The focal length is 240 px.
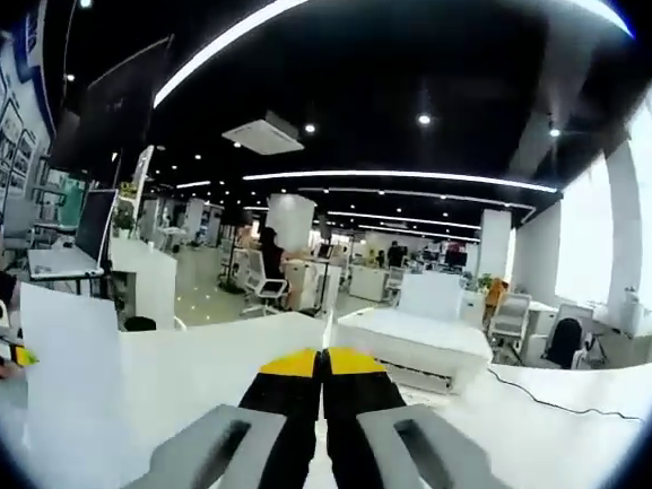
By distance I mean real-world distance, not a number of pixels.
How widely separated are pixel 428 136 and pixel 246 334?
11.115ft

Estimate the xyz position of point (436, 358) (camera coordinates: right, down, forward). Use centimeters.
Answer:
(28.3, 29.1, 50.8)

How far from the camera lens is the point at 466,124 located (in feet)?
7.926

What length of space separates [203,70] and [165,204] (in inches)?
146.37

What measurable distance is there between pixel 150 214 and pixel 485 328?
5046 mm

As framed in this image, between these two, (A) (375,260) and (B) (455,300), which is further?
(A) (375,260)

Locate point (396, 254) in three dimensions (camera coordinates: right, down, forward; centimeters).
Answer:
(156.1, 22.9, 514.6)

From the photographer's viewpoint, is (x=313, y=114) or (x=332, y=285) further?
(x=332, y=285)

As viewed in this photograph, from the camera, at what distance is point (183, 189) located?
4.721 m

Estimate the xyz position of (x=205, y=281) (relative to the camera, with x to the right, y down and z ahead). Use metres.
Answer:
(-2.492, 0.779, 4.427)

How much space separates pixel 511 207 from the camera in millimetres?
4315

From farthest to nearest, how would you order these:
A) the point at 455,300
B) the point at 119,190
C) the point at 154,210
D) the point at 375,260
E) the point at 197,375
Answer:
the point at 375,260
the point at 154,210
the point at 119,190
the point at 455,300
the point at 197,375

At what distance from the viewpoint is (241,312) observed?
314.1cm

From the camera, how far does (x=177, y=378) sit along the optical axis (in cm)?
37.7

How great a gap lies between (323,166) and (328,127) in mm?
1460

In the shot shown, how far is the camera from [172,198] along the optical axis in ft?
15.357

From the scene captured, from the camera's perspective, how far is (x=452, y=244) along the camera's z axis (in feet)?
16.122

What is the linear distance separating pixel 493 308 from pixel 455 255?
2.712 m

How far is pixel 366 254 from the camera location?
539.5cm

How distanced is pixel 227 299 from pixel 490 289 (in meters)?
3.811

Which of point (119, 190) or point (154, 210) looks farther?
point (154, 210)

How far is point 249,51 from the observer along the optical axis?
5.798 feet

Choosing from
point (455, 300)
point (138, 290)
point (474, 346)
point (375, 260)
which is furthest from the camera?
point (375, 260)
